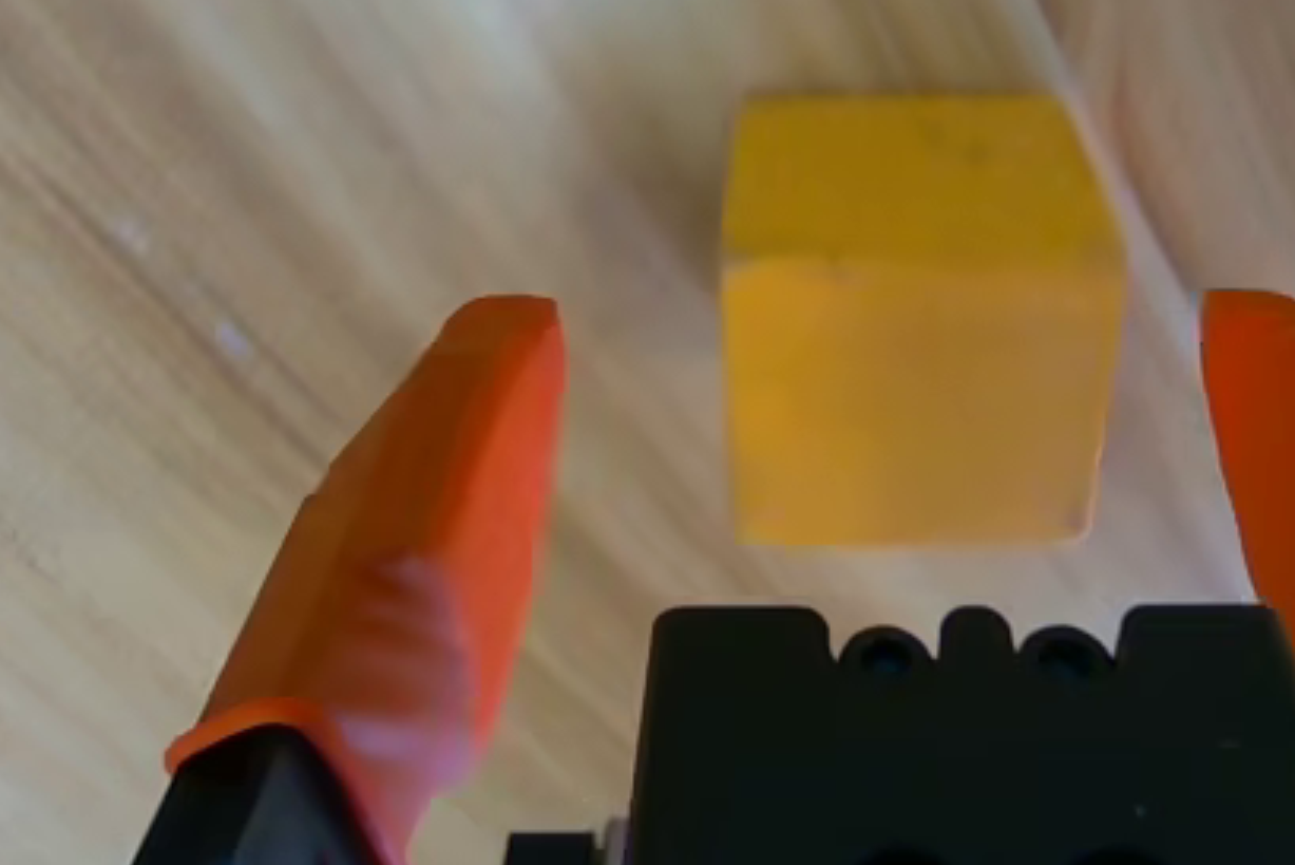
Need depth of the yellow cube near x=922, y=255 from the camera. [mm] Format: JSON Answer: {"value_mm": 122}
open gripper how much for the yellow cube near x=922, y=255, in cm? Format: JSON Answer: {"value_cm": 3.9}
